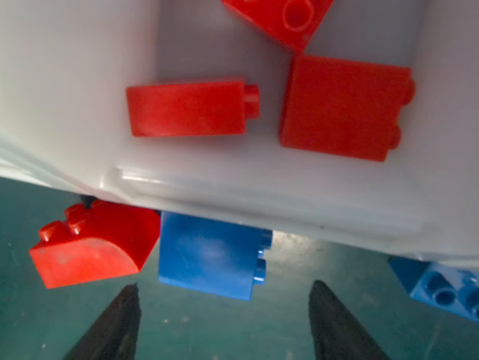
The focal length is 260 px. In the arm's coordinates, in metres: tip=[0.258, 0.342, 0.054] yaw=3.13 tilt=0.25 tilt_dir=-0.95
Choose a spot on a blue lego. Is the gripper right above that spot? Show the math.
Blue lego: at (210, 251)
Where the gripper would land: (219, 273)
Gap right in the image ~ -0.003 m
Gap up in the image ~ 0.009 m
Image right, in the arm's axes = (cos(yaw), sin(yaw)) = (cos(3.13), sin(3.13)) = (-1.000, 0.012)
Image up, in the arm's axes = (-sin(yaw), cos(yaw)) = (-0.012, -1.000)
Move = gap right * image right + gap up * image up = -0.003 * (-1.000, 0.012) + 0.009 * (-0.012, -1.000) = (0.003, -0.009) m
Goal = tip + move = (0.258, 0.342) + (0.003, -0.009) = (0.261, 0.333) m
Length of the move = sqrt(0.003**2 + (-0.009)**2) = 0.009 m
Lined up (within 0.02 m)? 0.009 < 0.02, so yes
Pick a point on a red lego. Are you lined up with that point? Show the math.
Red lego: at (345, 99)
Where the gripper would land: (219, 273)
Gap right in the image ~ 0.043 m
Gap up in the image ~ 0.065 m
Image right, in the arm's axes = (cos(yaw), sin(yaw)) = (cos(3.13), sin(3.13)) = (-1.000, 0.012)
Image up, in the arm's axes = (-sin(yaw), cos(yaw)) = (-0.012, -1.000)
Move = gap right * image right + gap up * image up = 0.043 * (-1.000, 0.012) + 0.065 * (-0.012, -1.000) = (-0.044, -0.064) m
Goal = tip + move = (0.258, 0.342) + (-0.044, -0.064) = (0.214, 0.278) m
Length of the move = sqrt((-0.044)**2 + (-0.064)**2) = 0.078 m
Lined up (within 0.02 m)? 0.078 >= 0.02, so no
